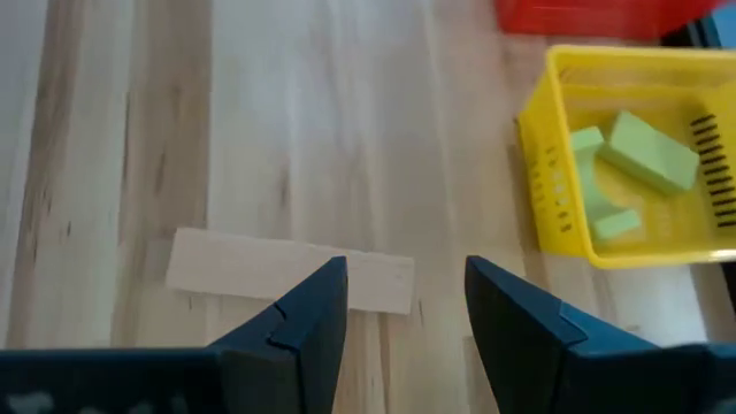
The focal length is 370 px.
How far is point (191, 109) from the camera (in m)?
0.211
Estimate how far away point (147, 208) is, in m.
0.196
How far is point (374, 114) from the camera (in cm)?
22.9
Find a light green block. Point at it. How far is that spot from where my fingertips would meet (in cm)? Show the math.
Where the fingertips would meet: at (409, 272), depth: about 10.9 cm
Light green block: at (612, 219), depth: about 20.2 cm
Forward = object depth - fingertip depth = 20.2 - 10.9 = 9.3 cm
Right of the fingertips: about 12.0 cm
Down from the fingertips: about -1.3 cm
Distance = sqrt(forward^2 + right^2 + down^2) = sqrt(9.3^2 + 12.0^2 + (-1.3)^2) = 15.2 cm
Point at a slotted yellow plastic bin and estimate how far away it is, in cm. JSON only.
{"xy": [668, 84], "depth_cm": 22.6}
